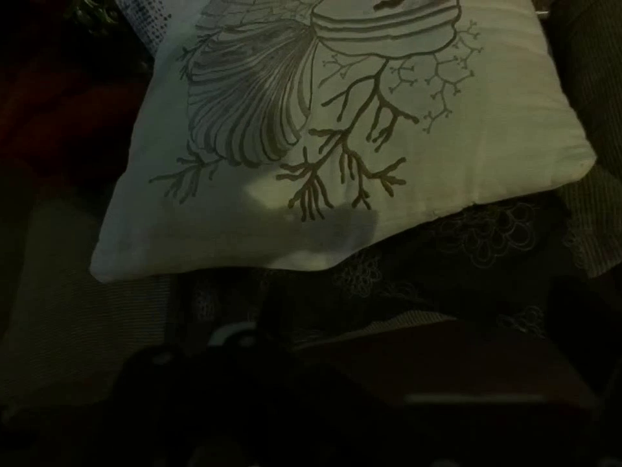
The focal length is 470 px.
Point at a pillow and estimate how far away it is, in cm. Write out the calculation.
Location: (357, 115)
Opposite edges: (131, 141), (576, 119)
Span in the image = sqrt((576 - 131)^2 + (141 - 119)^2) = 446 px
True span: about 36.3 cm
Depth = focal length * true span / span in the image = 470 * 36.3 / 446 = 38.3 cm
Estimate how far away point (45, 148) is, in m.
0.797
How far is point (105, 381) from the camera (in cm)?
79.2
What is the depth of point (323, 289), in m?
0.421
